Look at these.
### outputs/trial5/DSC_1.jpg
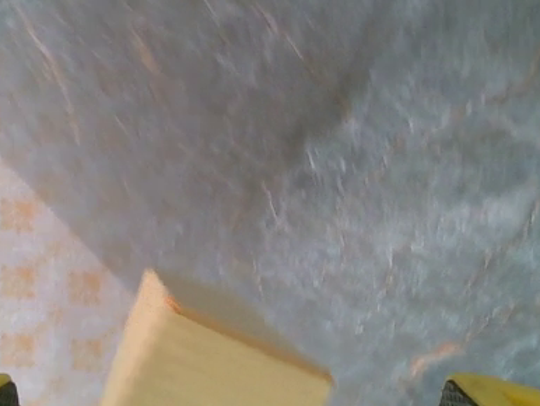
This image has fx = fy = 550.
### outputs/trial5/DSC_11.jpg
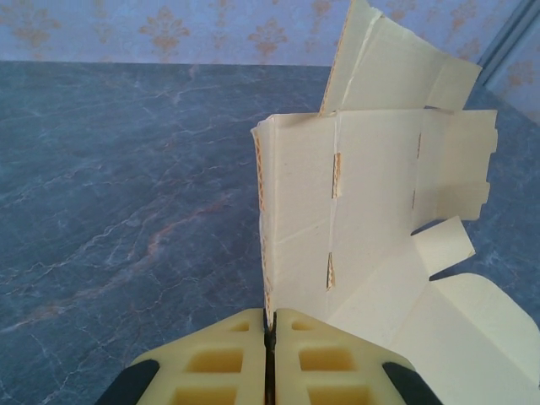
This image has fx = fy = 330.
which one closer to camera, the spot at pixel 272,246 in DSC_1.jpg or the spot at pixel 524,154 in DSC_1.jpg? The spot at pixel 524,154 in DSC_1.jpg
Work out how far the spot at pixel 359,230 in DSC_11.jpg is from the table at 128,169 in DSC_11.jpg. 21.5 centimetres
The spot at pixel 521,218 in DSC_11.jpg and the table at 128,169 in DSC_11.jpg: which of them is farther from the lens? The spot at pixel 521,218 in DSC_11.jpg
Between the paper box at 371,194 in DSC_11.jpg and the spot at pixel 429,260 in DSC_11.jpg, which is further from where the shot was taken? The spot at pixel 429,260 in DSC_11.jpg
